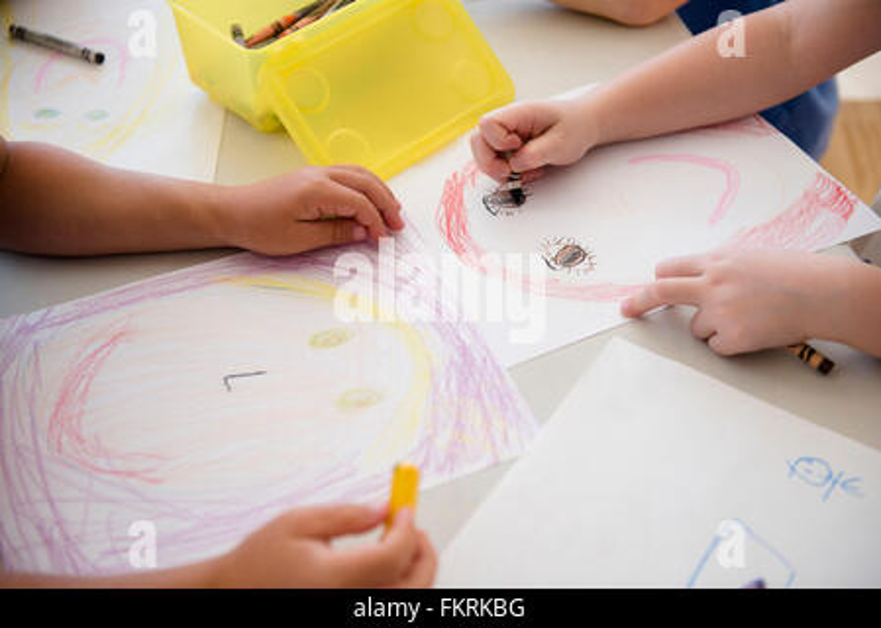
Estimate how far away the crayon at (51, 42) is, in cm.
81.6
